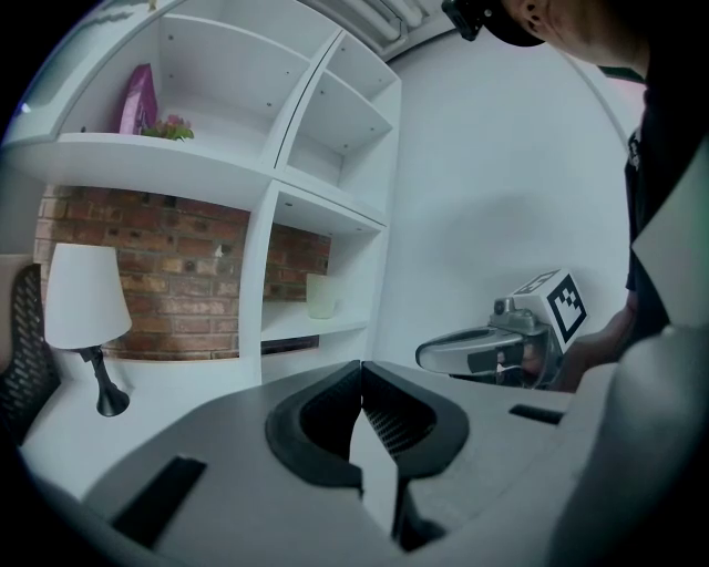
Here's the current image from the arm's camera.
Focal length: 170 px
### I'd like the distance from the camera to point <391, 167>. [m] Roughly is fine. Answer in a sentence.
The z-distance from the camera to point <391, 167> is 0.41 meters.

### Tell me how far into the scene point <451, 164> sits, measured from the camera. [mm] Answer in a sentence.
The estimated depth of point <451, 164> from the camera is 467 millimeters.

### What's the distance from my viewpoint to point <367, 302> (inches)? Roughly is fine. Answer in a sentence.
From where the picture was taken, point <367, 302> is about 17 inches away.

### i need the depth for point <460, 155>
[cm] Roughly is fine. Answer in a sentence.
The range from the camera to point <460, 155> is 44 centimeters.

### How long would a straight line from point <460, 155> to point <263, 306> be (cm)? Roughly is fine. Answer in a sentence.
The real-world distance between point <460, 155> and point <263, 306> is approximately 78 centimeters.

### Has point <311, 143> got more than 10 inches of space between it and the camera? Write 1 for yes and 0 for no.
1

